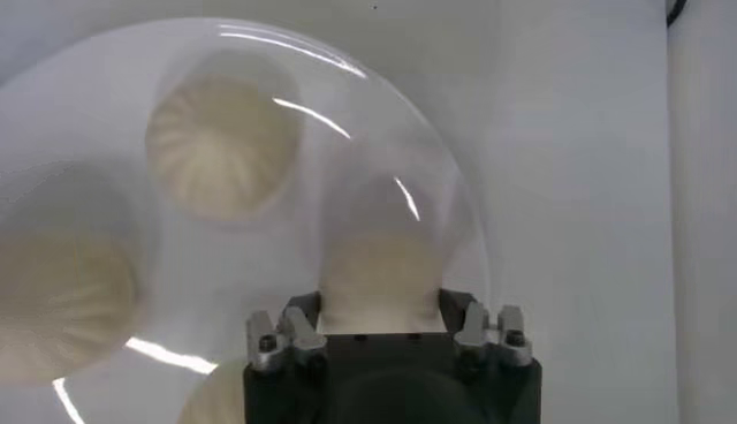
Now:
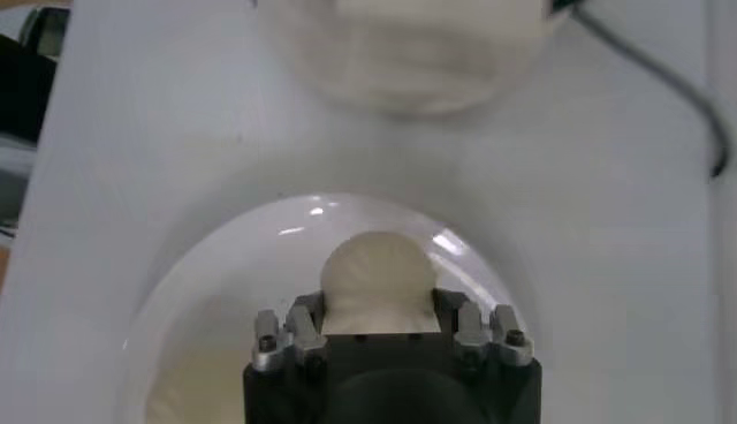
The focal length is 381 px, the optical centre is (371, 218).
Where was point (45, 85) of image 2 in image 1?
out of view
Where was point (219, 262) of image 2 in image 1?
[52, 113]
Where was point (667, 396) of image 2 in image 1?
[629, 262]
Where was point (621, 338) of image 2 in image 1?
[580, 200]
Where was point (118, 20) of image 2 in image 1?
out of view
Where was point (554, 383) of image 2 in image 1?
[507, 255]
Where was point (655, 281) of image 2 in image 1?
[616, 136]
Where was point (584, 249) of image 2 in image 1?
[536, 100]
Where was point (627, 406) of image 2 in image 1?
[588, 275]
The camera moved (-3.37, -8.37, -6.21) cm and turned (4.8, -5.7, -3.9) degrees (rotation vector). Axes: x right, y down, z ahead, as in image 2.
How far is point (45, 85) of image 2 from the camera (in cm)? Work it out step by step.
In image 1: out of view, so can't triangulate
Depth ≈ 71.1 cm
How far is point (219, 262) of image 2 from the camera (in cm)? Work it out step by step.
In image 1: (52, 113)
Lens distortion: small
Corrected for the turn = (52, 113) rotated by (-4.8, 5.7, 3.9) degrees = (123, 135)
Parallax in y = 135 - 262 = -127 px
Pixels from centre = 135 - 218 = -83 px
Depth = (focal length × move down - pixels from centre × move ahead) / parallax = (381 × (-8.37) - (-83) × (-6.21)) / (-127) = (-3188.97 - 515.43) / (-127) = -3704.4 / (-127) = 29.2 cm
